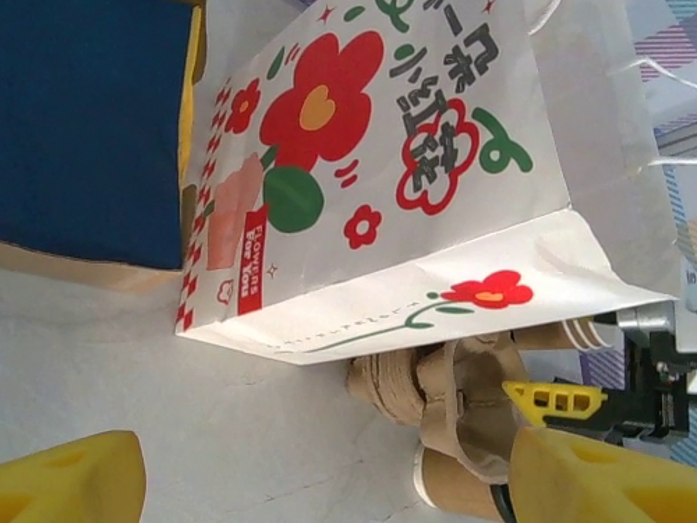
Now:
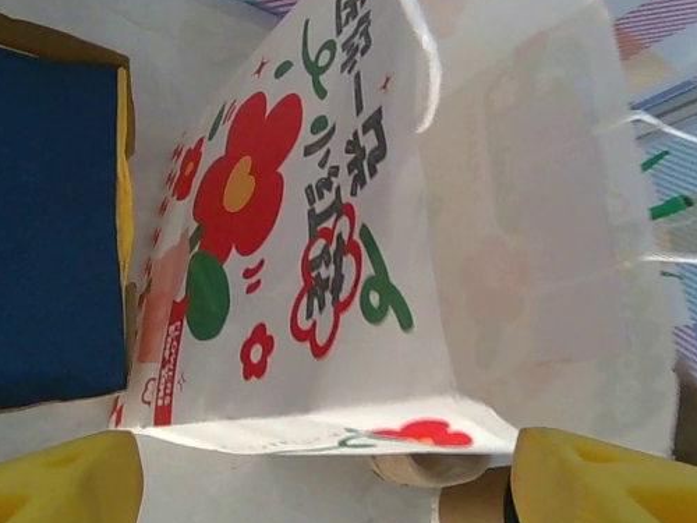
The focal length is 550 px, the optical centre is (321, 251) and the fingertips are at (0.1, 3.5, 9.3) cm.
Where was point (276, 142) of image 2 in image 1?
[355, 70]
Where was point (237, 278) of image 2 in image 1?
[328, 178]
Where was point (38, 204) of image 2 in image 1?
[116, 104]
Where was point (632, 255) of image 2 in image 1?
[642, 163]
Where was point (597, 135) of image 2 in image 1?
[610, 76]
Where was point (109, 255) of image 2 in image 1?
[170, 160]
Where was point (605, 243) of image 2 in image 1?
[619, 157]
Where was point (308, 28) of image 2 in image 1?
out of view
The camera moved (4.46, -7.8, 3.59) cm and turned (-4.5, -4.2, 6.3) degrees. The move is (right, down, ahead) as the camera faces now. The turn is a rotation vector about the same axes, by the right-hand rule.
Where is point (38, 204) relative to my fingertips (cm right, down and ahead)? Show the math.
Match in image 1: (116, 104)
Lens distortion: small
Without the rotation = (116, 104) rotated by (4.5, 4.2, -6.3) degrees = (140, 83)
Shift in y = 83 − 204 = -121 px
Pixels from centre = 83 − 251 = -168 px
Depth = (focal length × move down − pixels from centre × move ahead) / shift = (550 × (-7.8) − (-168) × 3.59) / (-121) = (-4290 − (-603.12)) / (-121) = -3686.88 / (-121) = 30.5 cm
Right of the camera = (x − centre x) × depth / focal length = (38 − 321) × 30.5 / 550 = -15.7 cm
Down from the camera = (y − centre y) × depth / focal length = (204 − 251) × 30.5 / 550 = -2.6 cm
Offset = (right, down, depth) − fingertips = (-15.7, -2.6, 30.5) − (0.1, 3.5, 9.3) = (-15.8, -6.1, 21.2) cm
If I closed now, would that point be between the fingertips? no
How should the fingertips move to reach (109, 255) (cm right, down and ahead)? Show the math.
Match in image 1: (170, 160)
Lens distortion: small
Without the rotation = (170, 160) rotated by (4.5, 4.2, -6.3) degrees = (199, 132)
Shift in y = 132 − 255 = -123 px
Pixels from centre = 132 − 251 = -119 px
Depth = (focal length × move down − pixels from centre × move ahead) / shift = (550 × (-7.8) − (-119) × 3.59) / (-123) = (-4290 − (-427.21)) / (-123) = -3862.79 / (-123) = 31.4 cm
Right of the camera = (x − centre x) × depth / focal length = (109 − 321) × 31.4 / 550 = -12.1 cm
Down from the camera = (y − centre y) × depth / focal length = (255 − 251) × 31.4 / 550 = 0.2 cm
Offset = (right, down, depth) − fingertips = (-12.1, 0.2, 31.4) − (0.1, 3.5, 9.3) = (-12.2, -3.3, 22.1) cm
If I closed now, would that point be between the fingertips? no
